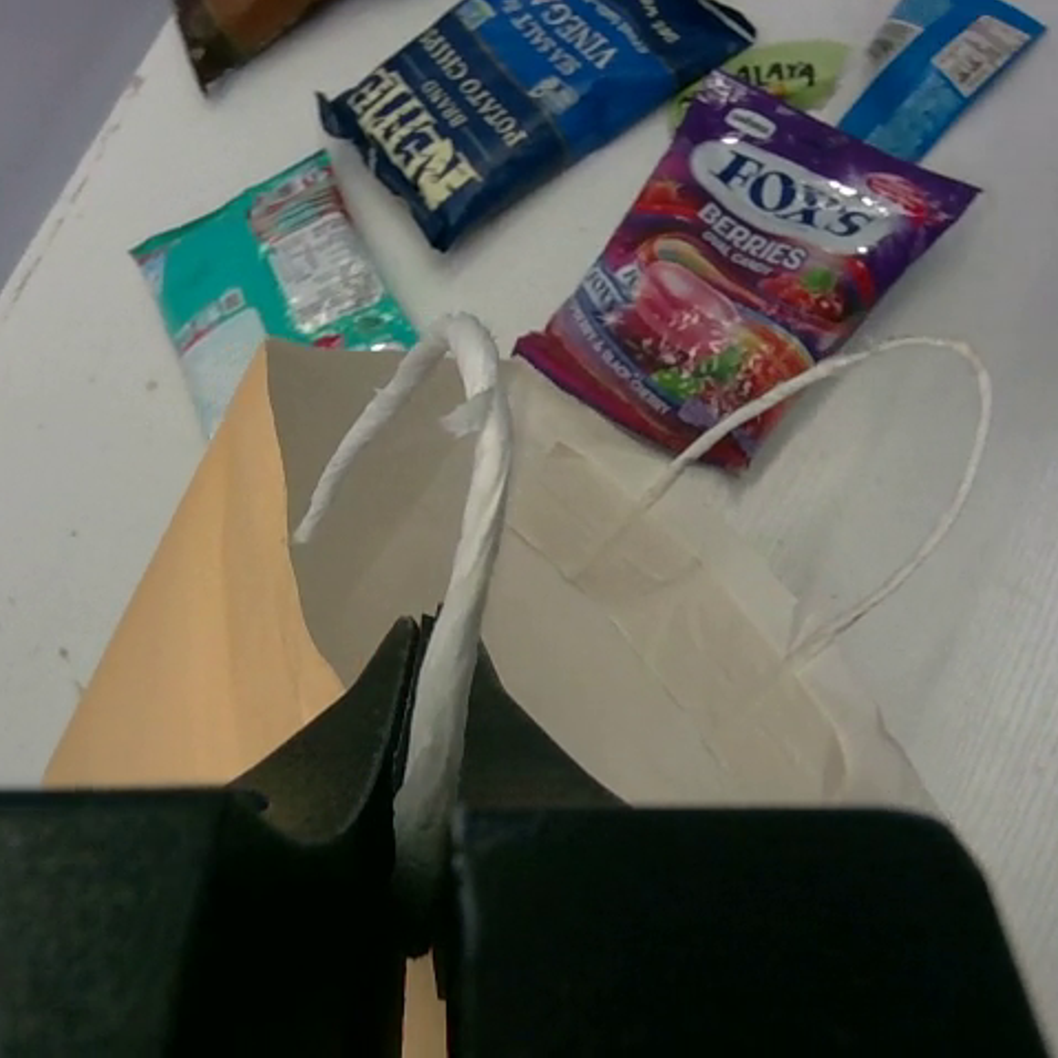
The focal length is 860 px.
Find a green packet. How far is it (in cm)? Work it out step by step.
Position in the image: (274, 263)
Edge pixels: (172, 344), (364, 248)
Size in the image = √((364 − 172)² + (344 − 248)²) = 215 px
Physical size ≈ 12.0 cm
Depth = focal length × physical size / size in the image = 860 × 12.0 / 215 = 48.0 cm
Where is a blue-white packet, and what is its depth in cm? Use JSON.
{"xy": [942, 51], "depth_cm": 40.2}
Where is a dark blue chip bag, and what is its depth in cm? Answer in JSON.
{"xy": [520, 85], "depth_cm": 45.4}
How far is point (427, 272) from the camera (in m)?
0.476
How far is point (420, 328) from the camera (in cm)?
46.8
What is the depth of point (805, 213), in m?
0.379
